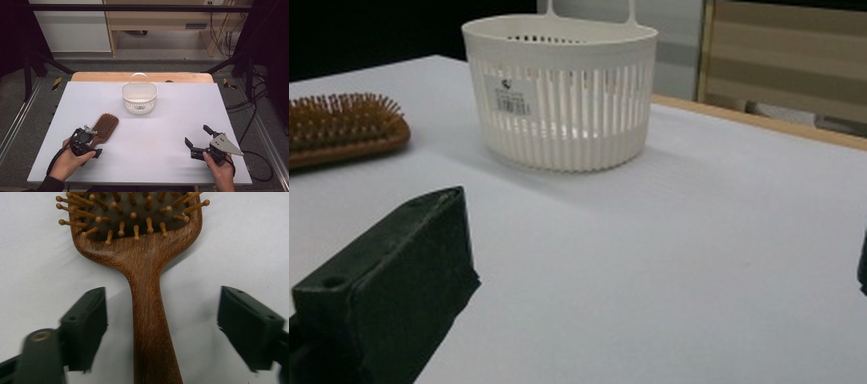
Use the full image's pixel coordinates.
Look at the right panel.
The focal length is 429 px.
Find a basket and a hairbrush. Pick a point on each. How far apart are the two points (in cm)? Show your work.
Basket: pixel (557, 96), depth ≈ 30.2 cm
Hairbrush: pixel (309, 134), depth ≈ 32.6 cm
Gap across the image ≈ 19.6 cm
Depth gap = 32.6 - 30.2 = 2.4 cm
Total distance = sqrt(gap across the image^2 + depth gap^2) = sqrt(19.6^2 + 2.4^2) = 19.7 cm
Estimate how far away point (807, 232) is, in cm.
27.1
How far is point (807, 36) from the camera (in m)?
1.309
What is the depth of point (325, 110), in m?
0.354
